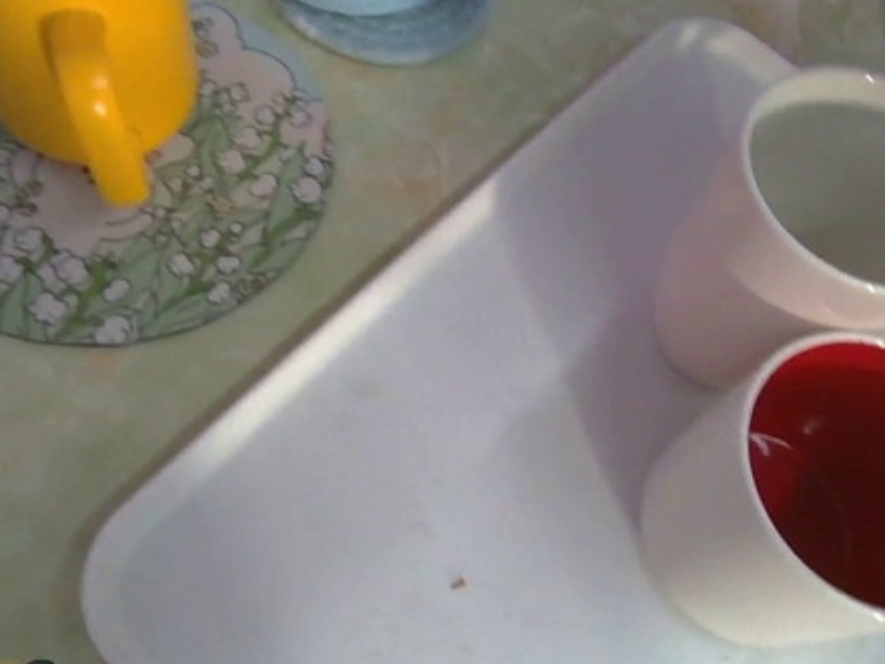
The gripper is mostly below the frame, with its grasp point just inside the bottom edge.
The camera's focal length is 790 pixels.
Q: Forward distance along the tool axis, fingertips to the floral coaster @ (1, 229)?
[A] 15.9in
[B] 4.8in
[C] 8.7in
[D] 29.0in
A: C
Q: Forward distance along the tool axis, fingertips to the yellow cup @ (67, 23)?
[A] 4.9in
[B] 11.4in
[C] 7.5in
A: C
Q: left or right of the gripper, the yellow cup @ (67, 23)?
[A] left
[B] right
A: A
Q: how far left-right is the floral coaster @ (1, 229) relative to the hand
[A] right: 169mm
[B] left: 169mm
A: B
